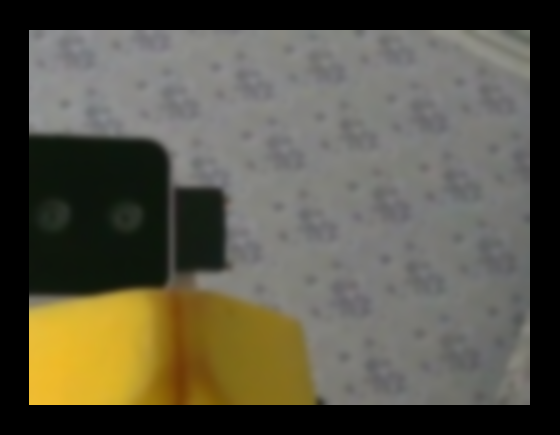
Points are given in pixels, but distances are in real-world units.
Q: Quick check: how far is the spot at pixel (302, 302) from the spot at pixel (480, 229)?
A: 22.1 cm
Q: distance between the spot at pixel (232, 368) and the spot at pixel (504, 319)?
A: 78.3 cm
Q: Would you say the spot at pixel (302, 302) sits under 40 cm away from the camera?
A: No
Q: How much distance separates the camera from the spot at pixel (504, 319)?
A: 82.9 cm
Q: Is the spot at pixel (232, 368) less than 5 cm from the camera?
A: No
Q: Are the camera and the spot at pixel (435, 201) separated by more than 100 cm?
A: No
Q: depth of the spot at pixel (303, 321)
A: 78.3 cm
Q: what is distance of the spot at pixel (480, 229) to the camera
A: 84.7 cm
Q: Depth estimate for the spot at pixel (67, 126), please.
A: 77.6 cm
